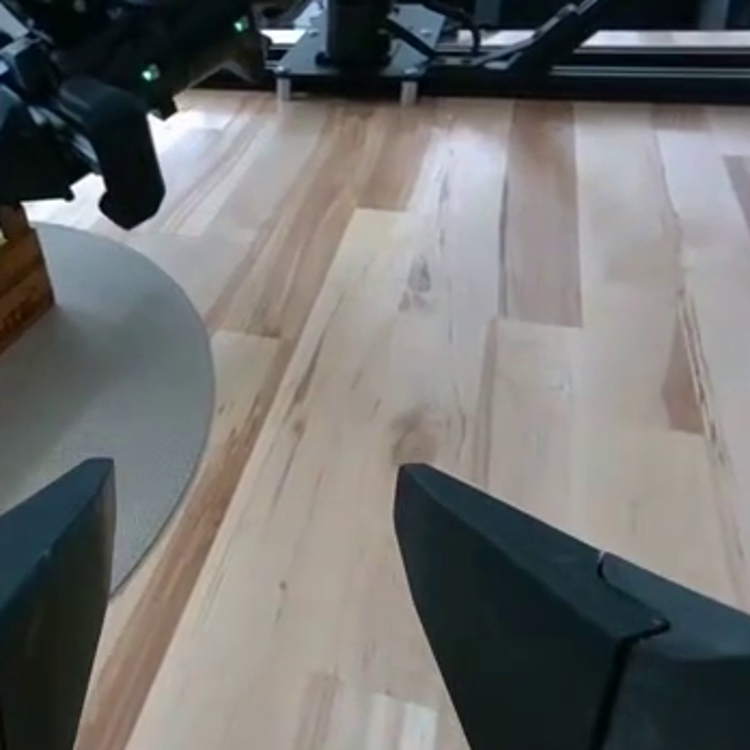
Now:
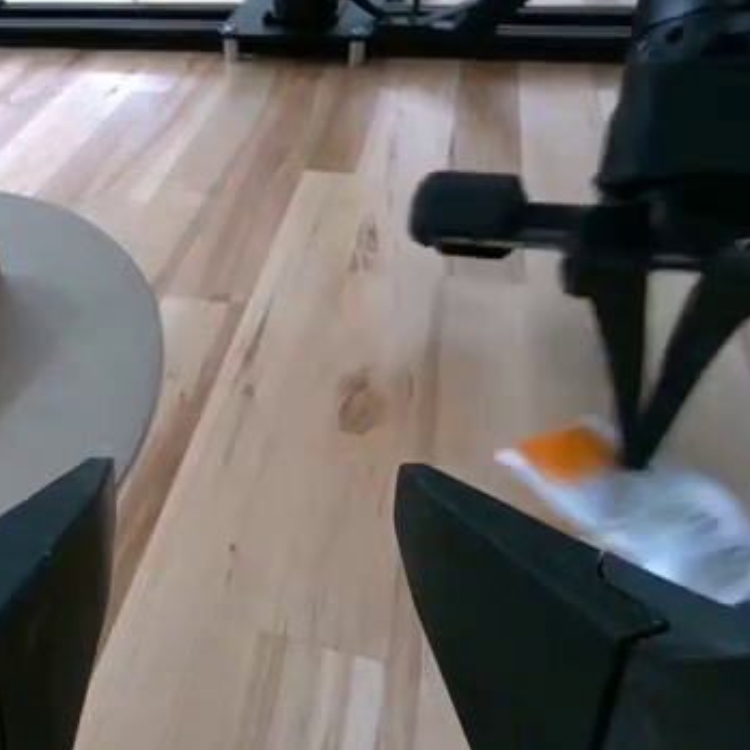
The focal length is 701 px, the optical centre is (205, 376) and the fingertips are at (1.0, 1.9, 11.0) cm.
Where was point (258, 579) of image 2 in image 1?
[308, 619]
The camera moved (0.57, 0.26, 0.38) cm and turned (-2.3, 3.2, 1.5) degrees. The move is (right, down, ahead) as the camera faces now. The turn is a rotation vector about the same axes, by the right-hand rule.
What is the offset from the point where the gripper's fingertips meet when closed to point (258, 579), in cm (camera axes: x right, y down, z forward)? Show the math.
In image 1: (308, 619)
Lens distortion: small
With the camera's turn undone = (308, 619) rotated by (2.3, -3.2, -1.5) degrees = (273, 584)
Parallax in x = 273 - 258 = 15 px
Pixels from centre = 273 - 205 = 68 px
Depth = (focal length * move right - pixels from centre * move ahead) / parallax = (701 * 0.57 - 68 * 0.38) / 15 = (399.57 - 25.84) / 15 = 373.73 / 15 = 24.9 cm
Right of the camera = (x - centre x) * depth / focal length = (258 - 205) * 24.9 / 701 = 1.9 cm
Down from the camera = (y - centre y) * depth / focal length = (579 - 376) * 24.9 / 701 = 7.2 cm
From the fingertips = (right, down, depth) - fingertips = (1.9, 7.2, 24.9) - (1.0, 1.9, 11.0) = (0.9, 5.3, 13.9) cm
Between the fingers? no
